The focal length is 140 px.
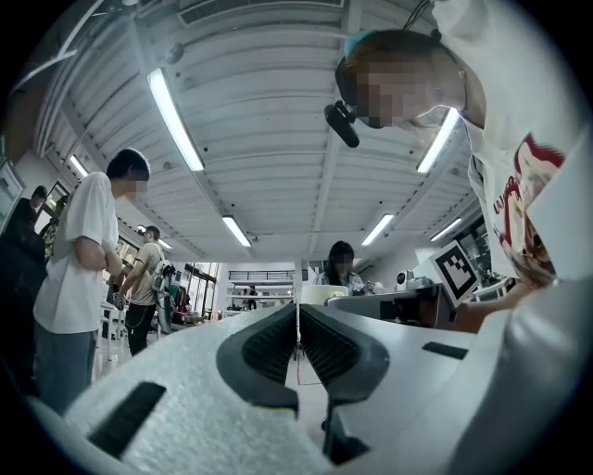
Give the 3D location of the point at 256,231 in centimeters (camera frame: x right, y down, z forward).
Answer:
(-103.0, -13.6, 339.6)

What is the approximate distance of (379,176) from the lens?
2067 millimetres

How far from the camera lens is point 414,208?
2527mm

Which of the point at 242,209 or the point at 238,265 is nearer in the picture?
the point at 242,209

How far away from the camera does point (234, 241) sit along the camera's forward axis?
3.785 meters

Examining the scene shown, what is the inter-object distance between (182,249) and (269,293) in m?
3.119

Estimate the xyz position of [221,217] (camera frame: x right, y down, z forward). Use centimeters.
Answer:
(-144.5, -37.1, 246.9)

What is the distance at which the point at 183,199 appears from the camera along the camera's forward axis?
223.7 centimetres

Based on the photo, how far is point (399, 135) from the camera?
1422mm

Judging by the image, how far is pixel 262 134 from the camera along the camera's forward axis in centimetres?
147.5

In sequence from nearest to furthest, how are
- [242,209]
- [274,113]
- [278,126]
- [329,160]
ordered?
[274,113] < [278,126] < [329,160] < [242,209]

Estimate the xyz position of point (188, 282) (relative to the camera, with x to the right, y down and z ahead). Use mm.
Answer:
(-4673, 1957, 4954)

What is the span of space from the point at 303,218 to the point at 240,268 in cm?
293.7

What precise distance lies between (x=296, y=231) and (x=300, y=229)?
104 mm

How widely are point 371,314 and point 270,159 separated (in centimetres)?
207.0

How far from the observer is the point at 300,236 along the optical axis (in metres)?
3.636

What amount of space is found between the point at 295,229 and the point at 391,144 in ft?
8.527

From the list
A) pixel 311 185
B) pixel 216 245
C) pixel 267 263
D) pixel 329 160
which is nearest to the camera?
pixel 329 160

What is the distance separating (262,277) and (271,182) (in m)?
3.187

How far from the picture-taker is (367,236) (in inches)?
120.28

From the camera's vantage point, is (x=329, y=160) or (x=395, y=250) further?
(x=395, y=250)

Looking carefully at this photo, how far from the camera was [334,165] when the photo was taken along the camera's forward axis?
1736 mm

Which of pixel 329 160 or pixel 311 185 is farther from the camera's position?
pixel 311 185
